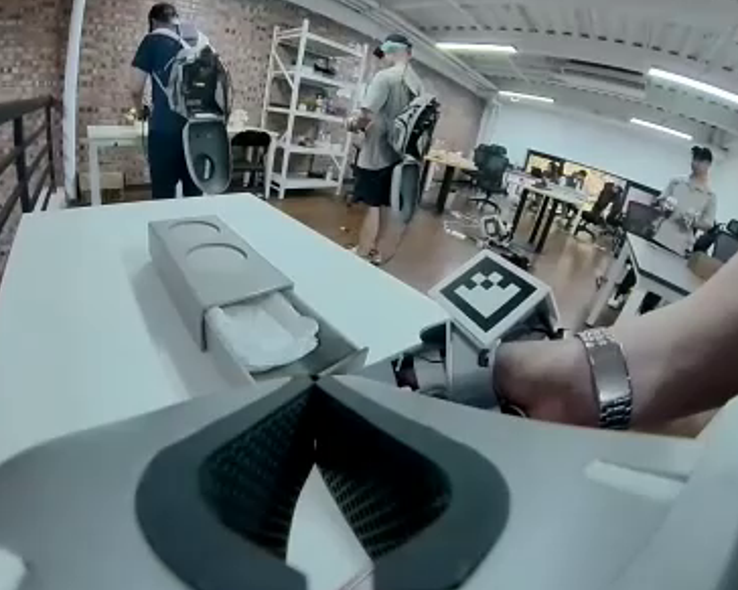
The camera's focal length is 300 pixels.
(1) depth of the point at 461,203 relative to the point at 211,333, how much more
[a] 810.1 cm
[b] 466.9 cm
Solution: b
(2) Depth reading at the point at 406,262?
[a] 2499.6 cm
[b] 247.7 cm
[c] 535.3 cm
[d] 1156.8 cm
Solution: b
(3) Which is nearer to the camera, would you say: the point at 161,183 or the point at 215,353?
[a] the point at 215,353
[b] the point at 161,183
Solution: a
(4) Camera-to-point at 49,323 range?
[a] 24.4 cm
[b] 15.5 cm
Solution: a
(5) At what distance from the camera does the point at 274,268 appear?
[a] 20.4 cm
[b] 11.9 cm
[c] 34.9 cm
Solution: c
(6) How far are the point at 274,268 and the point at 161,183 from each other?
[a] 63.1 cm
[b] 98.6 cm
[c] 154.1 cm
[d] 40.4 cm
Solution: c
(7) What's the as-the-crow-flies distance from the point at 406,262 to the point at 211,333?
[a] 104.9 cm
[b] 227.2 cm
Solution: b
